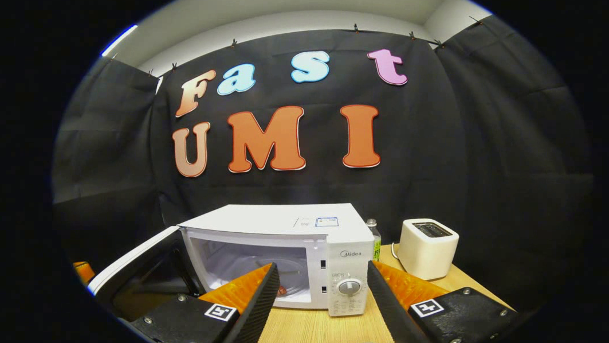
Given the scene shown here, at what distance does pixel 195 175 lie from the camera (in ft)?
2.747

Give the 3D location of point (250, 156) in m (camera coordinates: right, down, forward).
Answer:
(-0.244, -0.079, 0.796)

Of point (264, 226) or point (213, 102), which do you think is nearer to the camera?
point (264, 226)

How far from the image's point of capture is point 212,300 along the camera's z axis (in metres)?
0.075

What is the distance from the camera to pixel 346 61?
736 mm

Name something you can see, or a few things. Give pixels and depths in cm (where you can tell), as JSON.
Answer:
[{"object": "wooden table", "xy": [301, 340]}, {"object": "bottle", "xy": [373, 240], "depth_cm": 25.1}, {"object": "white toaster", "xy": [427, 248], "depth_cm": 34.1}, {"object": "control panel", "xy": [348, 285], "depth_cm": 24.8}, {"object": "white microwave", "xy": [318, 242], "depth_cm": 29.0}]

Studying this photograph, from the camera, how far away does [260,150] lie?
2.561 feet

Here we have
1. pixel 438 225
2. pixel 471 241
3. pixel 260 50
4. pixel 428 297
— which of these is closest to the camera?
pixel 428 297

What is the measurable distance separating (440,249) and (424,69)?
95.9cm

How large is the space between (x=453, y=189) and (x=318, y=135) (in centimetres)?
68.7

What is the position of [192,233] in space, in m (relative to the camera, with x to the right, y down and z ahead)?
(-0.245, 0.144, 0.321)

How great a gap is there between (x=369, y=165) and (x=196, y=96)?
101.1 cm

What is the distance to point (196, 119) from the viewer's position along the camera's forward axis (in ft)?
2.767

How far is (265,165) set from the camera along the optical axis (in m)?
0.780

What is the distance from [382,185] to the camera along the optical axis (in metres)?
0.703

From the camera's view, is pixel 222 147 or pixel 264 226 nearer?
pixel 264 226

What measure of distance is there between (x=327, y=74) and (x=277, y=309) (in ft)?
3.285

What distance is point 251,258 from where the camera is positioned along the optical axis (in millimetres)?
502
